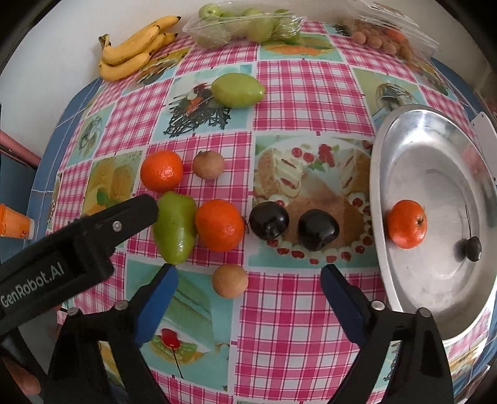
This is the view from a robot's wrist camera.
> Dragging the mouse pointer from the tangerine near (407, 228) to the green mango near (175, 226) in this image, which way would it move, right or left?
Left.
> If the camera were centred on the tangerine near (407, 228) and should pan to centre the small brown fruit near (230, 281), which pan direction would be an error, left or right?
Right.
